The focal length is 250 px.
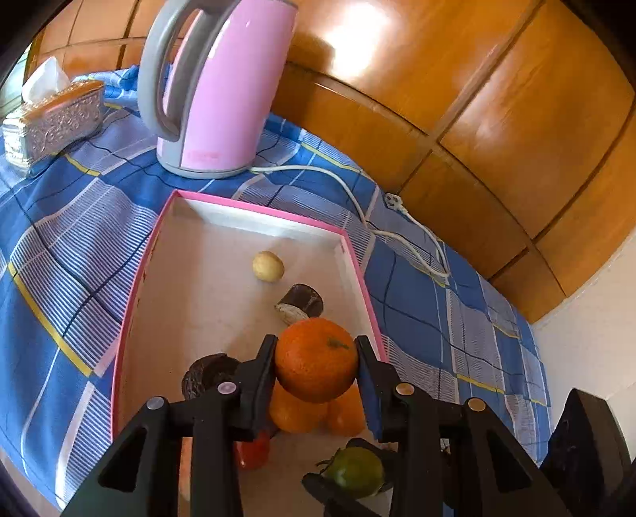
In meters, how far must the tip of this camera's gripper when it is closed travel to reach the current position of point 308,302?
0.057

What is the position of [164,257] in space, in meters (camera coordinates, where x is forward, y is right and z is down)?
(0.171, -0.123, -0.016)

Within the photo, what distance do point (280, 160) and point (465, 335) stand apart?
41.0 cm

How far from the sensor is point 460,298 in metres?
0.386

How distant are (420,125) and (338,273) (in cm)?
33.5

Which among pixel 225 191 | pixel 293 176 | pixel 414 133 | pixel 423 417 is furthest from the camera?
pixel 414 133

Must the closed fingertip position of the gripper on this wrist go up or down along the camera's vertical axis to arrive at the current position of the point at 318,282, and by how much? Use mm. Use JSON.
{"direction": "up", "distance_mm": 29}

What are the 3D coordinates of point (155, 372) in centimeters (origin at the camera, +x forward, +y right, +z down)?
(12.4, -10.4, 6.2)

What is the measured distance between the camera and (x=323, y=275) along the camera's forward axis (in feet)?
0.820

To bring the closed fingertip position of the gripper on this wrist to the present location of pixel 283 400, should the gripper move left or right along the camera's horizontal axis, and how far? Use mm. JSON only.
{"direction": "left", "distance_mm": 19}

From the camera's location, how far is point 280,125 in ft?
1.229

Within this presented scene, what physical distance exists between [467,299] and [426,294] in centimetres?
15.1

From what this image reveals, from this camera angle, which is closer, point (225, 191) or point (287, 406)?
point (287, 406)

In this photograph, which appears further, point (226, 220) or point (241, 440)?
point (226, 220)

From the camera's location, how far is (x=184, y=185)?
0.242 m

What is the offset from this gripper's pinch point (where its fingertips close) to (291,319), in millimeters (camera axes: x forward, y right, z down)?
(59, -19, -1)

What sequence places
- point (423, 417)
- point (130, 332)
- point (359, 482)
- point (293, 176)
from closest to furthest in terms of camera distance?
1. point (423, 417)
2. point (359, 482)
3. point (130, 332)
4. point (293, 176)

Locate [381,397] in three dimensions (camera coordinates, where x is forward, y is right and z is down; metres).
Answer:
(0.075, 0.023, 0.041)

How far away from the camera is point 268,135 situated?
38.8cm

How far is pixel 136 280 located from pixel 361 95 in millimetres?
432

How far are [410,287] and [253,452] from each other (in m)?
0.273

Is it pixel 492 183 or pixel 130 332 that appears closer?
pixel 130 332

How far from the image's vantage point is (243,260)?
0.215 meters

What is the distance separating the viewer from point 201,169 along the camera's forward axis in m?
0.246

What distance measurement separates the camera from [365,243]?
0.999 feet

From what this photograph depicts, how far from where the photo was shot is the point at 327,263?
0.859ft

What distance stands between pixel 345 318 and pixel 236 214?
14.5 cm
